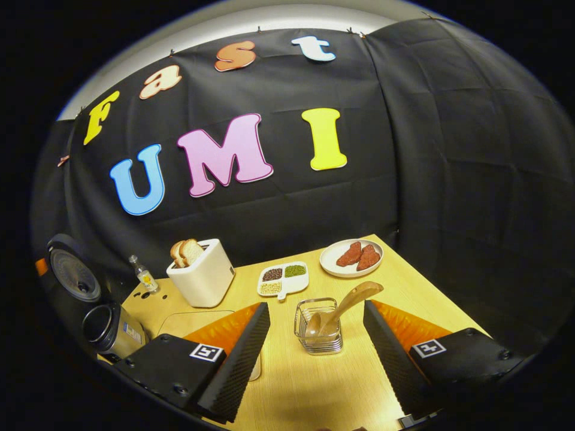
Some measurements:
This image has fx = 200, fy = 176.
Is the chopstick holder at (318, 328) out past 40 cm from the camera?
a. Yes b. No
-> b. No
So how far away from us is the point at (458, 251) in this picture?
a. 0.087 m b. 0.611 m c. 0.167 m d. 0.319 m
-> b. 0.611 m
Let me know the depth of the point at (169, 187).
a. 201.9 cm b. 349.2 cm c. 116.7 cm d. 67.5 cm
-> d. 67.5 cm
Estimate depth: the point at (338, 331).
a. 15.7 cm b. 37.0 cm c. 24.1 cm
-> c. 24.1 cm
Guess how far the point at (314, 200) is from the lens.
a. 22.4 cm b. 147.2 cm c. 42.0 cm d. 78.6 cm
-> d. 78.6 cm
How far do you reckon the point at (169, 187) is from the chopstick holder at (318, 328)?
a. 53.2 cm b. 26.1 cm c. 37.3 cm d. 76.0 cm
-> d. 76.0 cm
